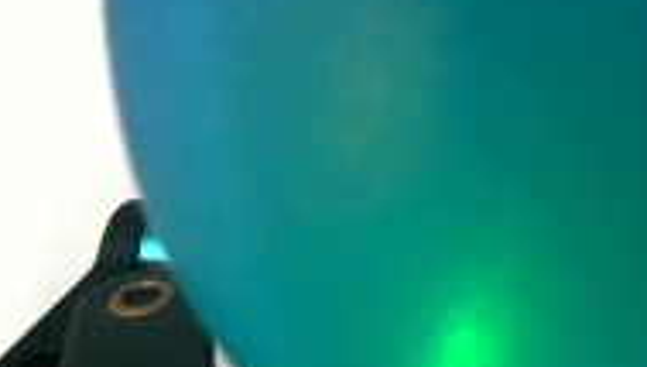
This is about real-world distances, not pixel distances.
Operator: From pixel (87, 231), how far is pixel (73, 66)?
Robot: 6.3 cm
Operator: Checking: how far is pixel (87, 231) from my camera right now?
Robot: 24.9 cm
Operator: Work out how far pixel (155, 358) is from pixel (97, 128).
Robot: 20.6 cm
Operator: For this image, determine the depth of pixel (97, 128).
Robot: 26.4 cm
Operator: As seen in the photo, which lies farther from the camera: pixel (73, 66) or pixel (155, 358)?
Robot: Pixel (73, 66)
